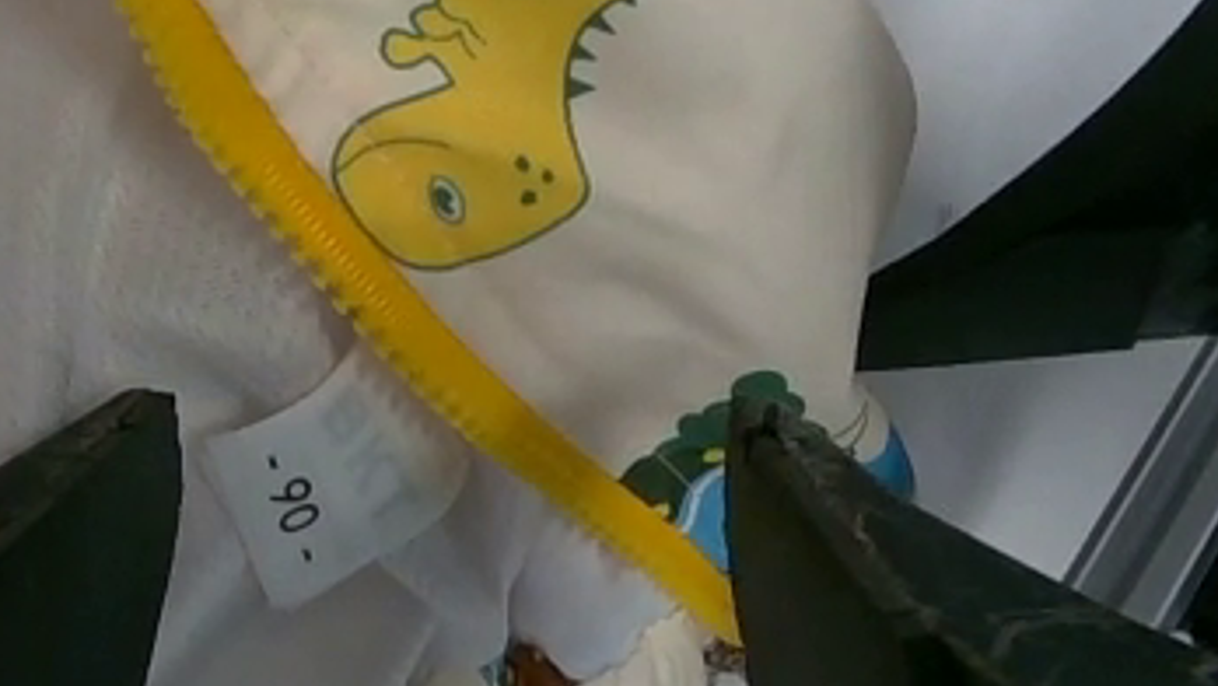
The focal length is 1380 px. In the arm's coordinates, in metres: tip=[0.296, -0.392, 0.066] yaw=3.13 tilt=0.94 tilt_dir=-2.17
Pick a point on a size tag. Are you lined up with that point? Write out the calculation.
Size tag: at (295, 488)
Spot straight below the gripper: (367, 398)
Error right in the picture: about -0.008 m
Error up in the picture: about -0.010 m
Picture right, in the arm's axes = (cos(yaw), sin(yaw)) = (cos(3.13), sin(3.13)) = (-1.000, 0.012)
Picture up, in the arm's axes = (-sin(yaw), cos(yaw)) = (-0.012, -1.000)
Move = error right * picture right + error up * picture up = -0.008 * (-1.000, 0.012) + (-0.010) * (-0.012, -1.000) = (0.008, 0.010) m
Goal = tip + move = (0.296, -0.392) + (0.008, 0.010) = (0.304, -0.382) m
Length of the move = sqrt(0.008^2 + 0.010^2) = 0.013 m
Lined up (within 0.02 m)? 0.013 < 0.02, so yes
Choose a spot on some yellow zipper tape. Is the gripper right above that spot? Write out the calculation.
Yellow zipper tape: at (225, 138)
Spot straight below the gripper: (367, 398)
Error right in the picture: about -0.019 m
Error up in the picture: about 0.031 m
Picture right, in the arm's axes = (cos(yaw), sin(yaw)) = (cos(3.13), sin(3.13)) = (-1.000, 0.012)
Picture up, in the arm's axes = (-sin(yaw), cos(yaw)) = (-0.012, -1.000)
Move = error right * picture right + error up * picture up = -0.019 * (-1.000, 0.012) + 0.031 * (-0.012, -1.000) = (0.019, -0.031) m
Goal = tip + move = (0.296, -0.392) + (0.019, -0.031) = (0.315, -0.423) m
Length of the move = sqrt(0.019^2 + (-0.031)^2) = 0.036 m
Lined up (within 0.02 m)? 0.036 >= 0.02, so no
